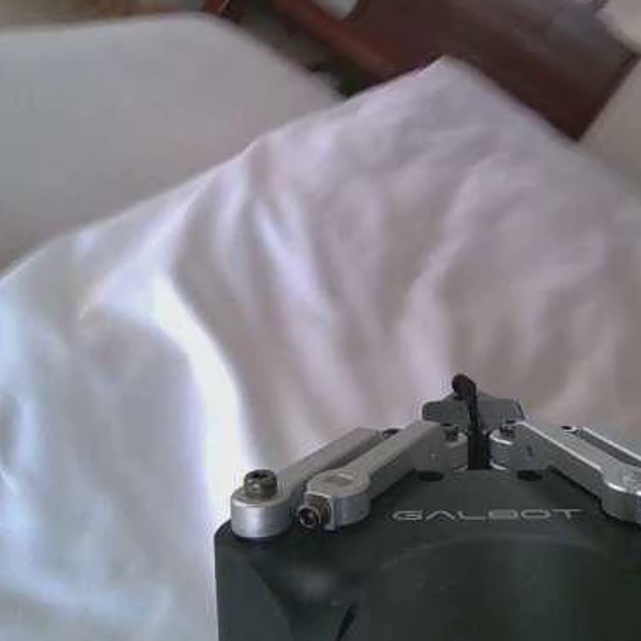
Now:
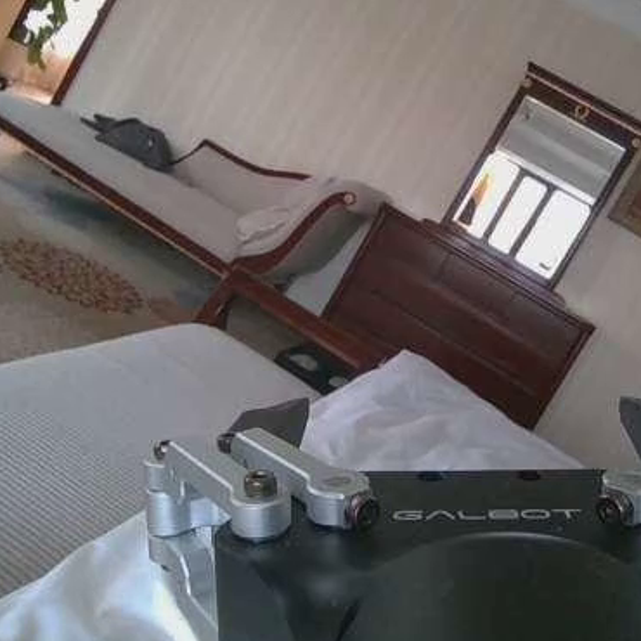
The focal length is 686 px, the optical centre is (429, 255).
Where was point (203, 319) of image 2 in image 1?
[208, 11]
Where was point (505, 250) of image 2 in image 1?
out of view
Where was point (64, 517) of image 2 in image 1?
[54, 211]
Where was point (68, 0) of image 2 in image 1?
out of view
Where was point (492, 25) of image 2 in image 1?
out of view
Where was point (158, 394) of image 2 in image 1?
[160, 86]
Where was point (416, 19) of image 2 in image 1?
out of view
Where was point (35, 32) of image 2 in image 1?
out of view
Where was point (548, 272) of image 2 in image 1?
out of view
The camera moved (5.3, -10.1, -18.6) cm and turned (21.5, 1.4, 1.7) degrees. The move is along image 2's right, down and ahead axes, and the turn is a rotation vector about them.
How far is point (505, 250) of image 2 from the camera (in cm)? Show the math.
Match in image 1: out of view, so can't triangulate
Depth by eye ~ 365.2 cm
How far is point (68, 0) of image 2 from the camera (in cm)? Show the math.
Match in image 1: out of view, so can't triangulate
Depth by eye ~ 491.7 cm
